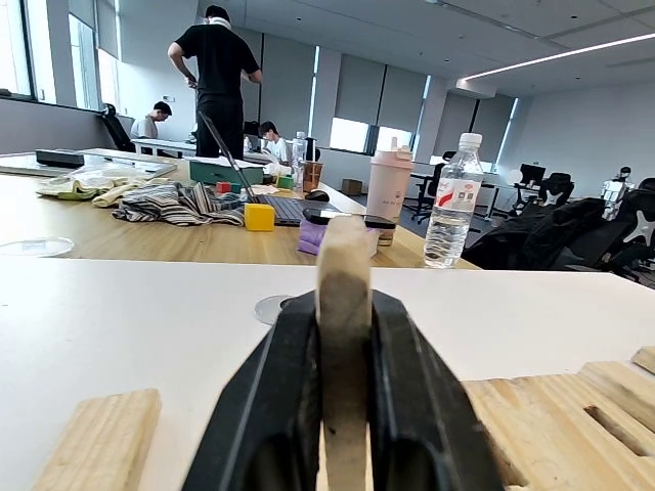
Input: How far is the spot at (405, 338) to the pale wooden leg at (345, 257)? A rough figure will do.
Output: 2 cm.
Input: depth of the spot at (338, 238)
A rough figure will do.
Output: 7 cm.
Input: Estimate how far from the lens the spot at (239, 199) is. A rough figure will do.
Output: 65 cm.
